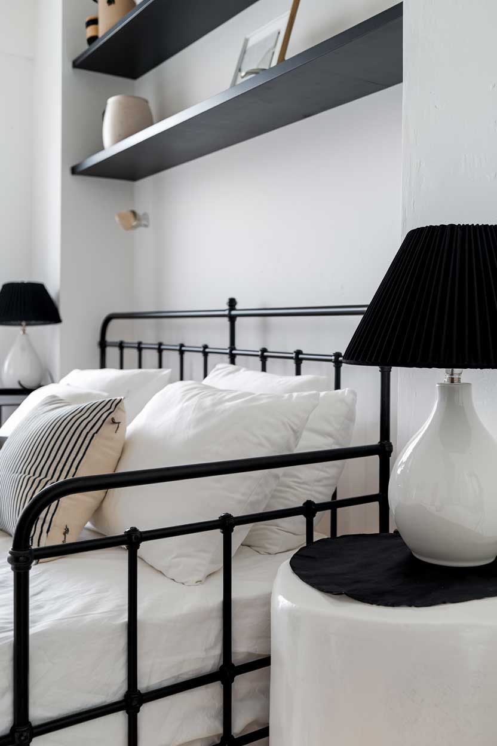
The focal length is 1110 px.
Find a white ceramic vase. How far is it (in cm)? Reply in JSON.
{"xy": [124, 118], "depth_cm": 406.6}
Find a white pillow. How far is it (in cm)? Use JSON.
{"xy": [201, 442], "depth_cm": 262.0}
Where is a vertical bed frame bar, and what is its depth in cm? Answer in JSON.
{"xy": [386, 451], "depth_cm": 267.0}
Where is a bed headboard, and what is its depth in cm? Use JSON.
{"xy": [258, 354], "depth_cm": 354.7}
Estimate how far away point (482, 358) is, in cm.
210.3
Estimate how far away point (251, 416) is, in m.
2.636
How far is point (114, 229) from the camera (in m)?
4.519
